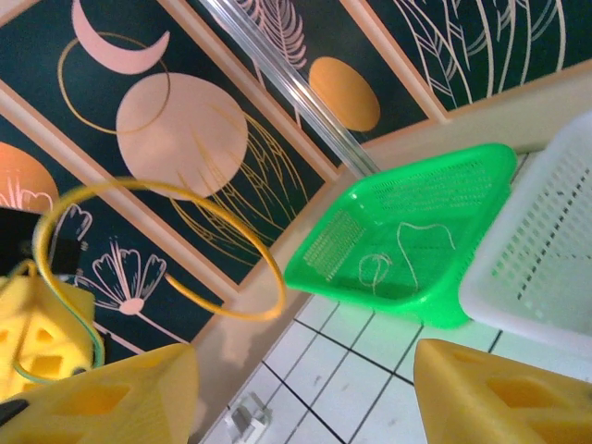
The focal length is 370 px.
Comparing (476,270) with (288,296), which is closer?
(476,270)

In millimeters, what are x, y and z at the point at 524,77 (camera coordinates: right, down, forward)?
(303, -197, 480)

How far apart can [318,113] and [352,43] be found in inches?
8.15

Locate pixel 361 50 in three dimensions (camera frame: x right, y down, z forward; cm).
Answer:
(11.2, -30.1, 62.3)

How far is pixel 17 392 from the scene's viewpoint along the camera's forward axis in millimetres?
130

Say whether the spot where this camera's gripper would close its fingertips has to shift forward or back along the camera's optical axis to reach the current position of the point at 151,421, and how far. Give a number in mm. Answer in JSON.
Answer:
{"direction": "back", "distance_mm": 26}

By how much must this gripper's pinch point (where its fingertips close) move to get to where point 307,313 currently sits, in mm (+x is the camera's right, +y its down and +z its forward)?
(21, 134, 612)

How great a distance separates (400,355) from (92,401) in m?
0.45

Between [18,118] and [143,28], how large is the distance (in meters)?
0.28

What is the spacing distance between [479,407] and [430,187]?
565 mm

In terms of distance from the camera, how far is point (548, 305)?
331 mm

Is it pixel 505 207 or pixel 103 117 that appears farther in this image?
pixel 103 117

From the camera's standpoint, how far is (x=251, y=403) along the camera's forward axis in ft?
1.98

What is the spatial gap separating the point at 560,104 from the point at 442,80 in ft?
0.54

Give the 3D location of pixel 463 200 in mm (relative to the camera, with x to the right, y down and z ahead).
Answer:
(255, -39, 551)

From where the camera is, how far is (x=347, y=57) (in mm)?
657

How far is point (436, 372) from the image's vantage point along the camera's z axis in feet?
0.26

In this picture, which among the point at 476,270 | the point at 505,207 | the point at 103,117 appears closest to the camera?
the point at 476,270

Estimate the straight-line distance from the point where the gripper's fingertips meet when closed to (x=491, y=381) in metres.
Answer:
0.04

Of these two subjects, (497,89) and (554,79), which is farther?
(497,89)

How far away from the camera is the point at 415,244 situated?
59.9 centimetres

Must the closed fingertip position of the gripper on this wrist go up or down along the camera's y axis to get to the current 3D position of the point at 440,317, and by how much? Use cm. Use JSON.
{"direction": "down", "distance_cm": 6.9}

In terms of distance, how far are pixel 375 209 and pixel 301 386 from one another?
0.35 meters

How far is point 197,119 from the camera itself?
28.94 inches

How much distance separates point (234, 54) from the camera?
2.508ft

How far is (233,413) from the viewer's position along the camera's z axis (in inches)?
23.33

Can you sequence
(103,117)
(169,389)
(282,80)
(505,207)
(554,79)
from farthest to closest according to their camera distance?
(282,80), (103,117), (554,79), (505,207), (169,389)
